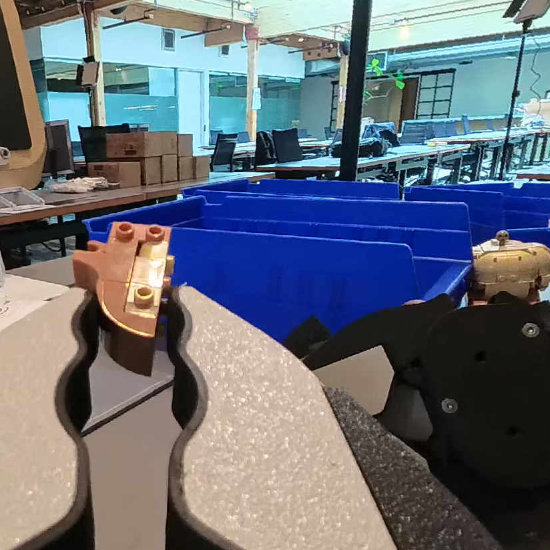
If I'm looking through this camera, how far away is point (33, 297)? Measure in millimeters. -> 576
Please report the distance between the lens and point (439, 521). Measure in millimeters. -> 76
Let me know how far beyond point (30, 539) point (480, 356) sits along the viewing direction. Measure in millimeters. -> 184
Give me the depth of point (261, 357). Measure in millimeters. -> 103
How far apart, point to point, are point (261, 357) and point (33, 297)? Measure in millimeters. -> 549
